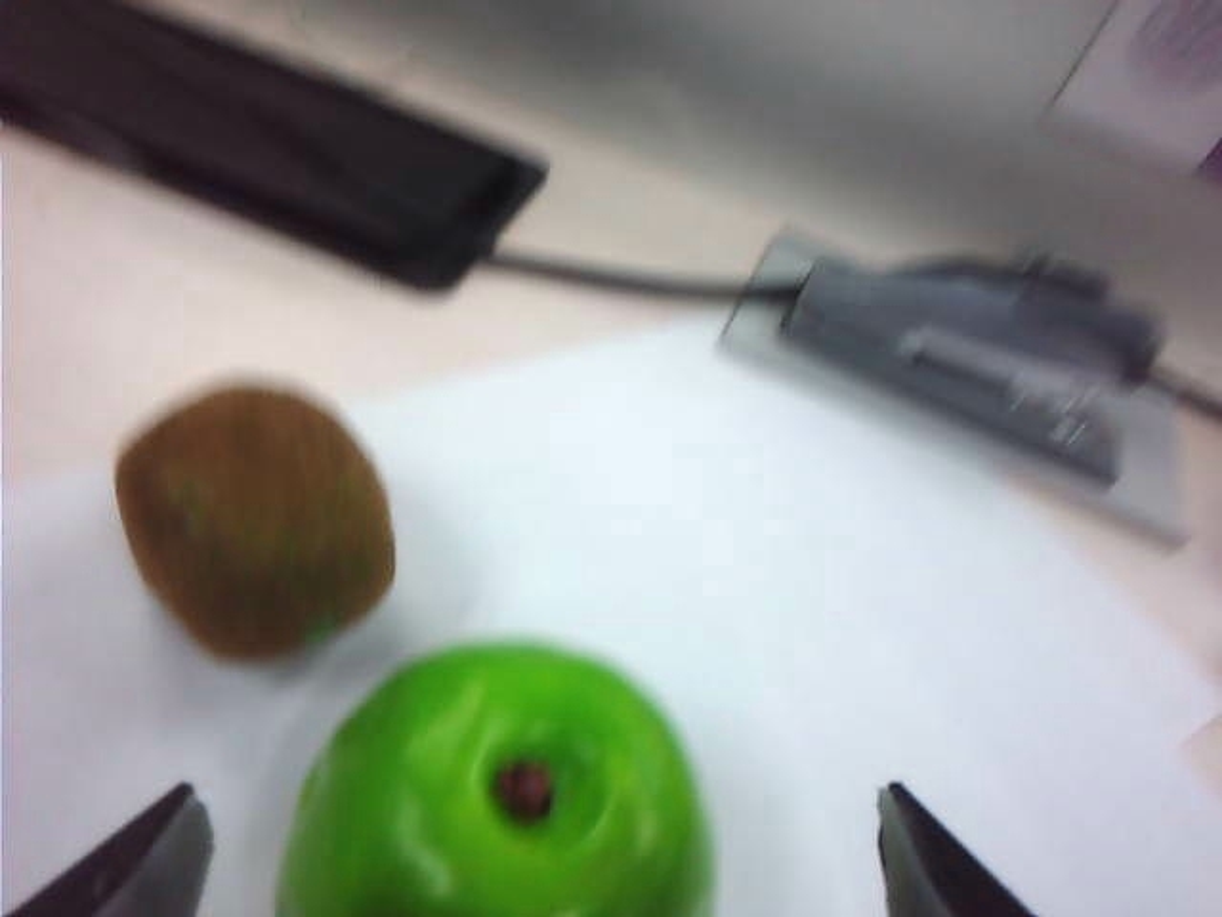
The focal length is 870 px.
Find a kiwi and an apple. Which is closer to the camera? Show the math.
Kiwi: at (252, 514), depth: about 18.7 cm
Apple: at (499, 793), depth: about 13.5 cm
Compare the depths: 13.5 < 18.7
Closer: apple
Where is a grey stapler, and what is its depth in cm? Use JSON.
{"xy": [991, 362], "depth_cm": 32.2}
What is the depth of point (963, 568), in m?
0.286
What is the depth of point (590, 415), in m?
0.294
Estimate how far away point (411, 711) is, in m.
0.145
